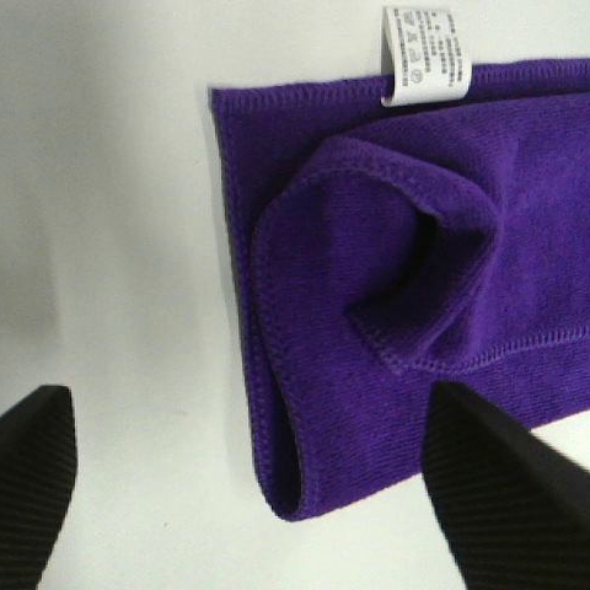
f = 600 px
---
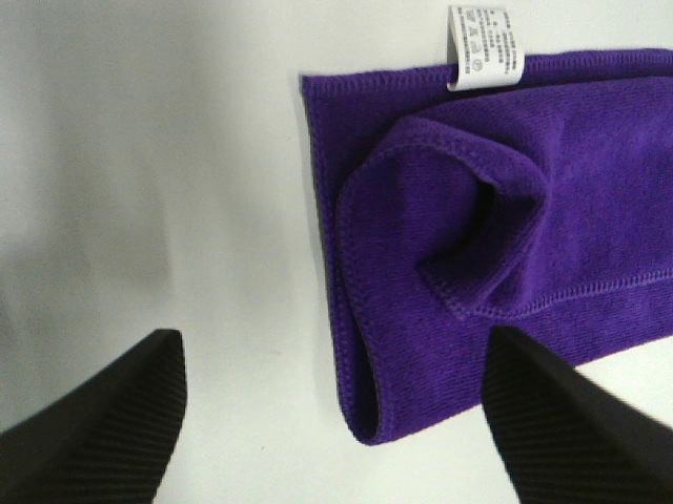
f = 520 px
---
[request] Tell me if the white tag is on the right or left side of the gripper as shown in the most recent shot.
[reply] Right.
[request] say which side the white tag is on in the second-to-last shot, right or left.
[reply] Right.
